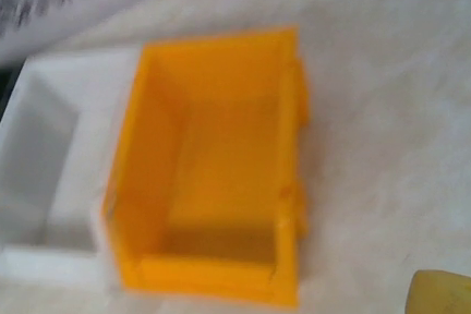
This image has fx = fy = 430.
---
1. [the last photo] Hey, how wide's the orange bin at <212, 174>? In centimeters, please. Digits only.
12.2
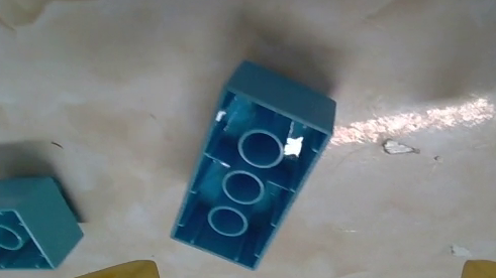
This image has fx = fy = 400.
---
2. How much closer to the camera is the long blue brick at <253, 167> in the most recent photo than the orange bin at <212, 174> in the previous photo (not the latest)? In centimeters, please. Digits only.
23.2
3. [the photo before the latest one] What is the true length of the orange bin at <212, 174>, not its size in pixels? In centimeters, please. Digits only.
17.9
